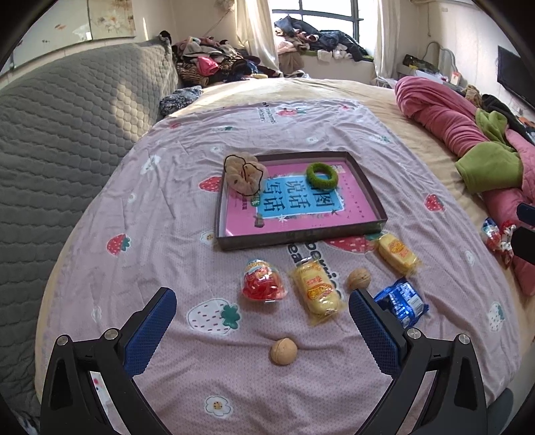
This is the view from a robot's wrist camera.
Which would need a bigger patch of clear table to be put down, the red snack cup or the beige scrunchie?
the beige scrunchie
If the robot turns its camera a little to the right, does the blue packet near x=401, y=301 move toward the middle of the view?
yes
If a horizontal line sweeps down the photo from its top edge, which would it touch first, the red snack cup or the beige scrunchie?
the beige scrunchie
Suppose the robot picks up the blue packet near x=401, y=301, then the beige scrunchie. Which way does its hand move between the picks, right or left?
left
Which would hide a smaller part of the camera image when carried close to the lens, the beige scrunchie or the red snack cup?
the red snack cup
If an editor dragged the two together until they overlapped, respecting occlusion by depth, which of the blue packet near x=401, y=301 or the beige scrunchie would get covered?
the beige scrunchie
